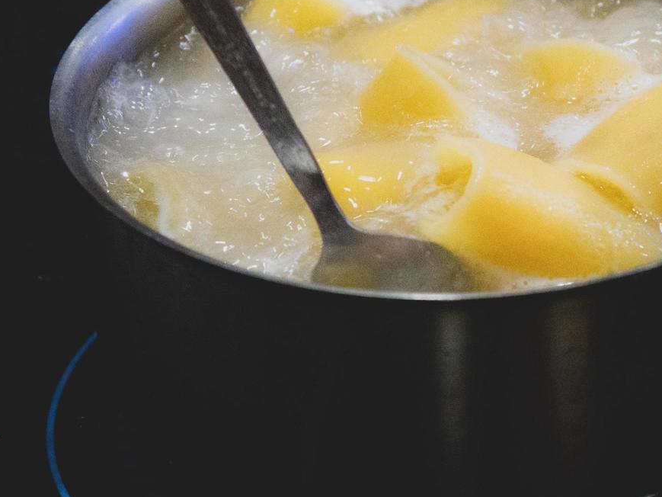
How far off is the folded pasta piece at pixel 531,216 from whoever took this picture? 0.348 m
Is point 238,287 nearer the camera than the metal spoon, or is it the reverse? point 238,287
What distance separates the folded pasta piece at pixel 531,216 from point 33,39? 0.246 m
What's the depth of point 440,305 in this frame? 0.306 m
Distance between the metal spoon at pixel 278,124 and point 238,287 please 0.058 m
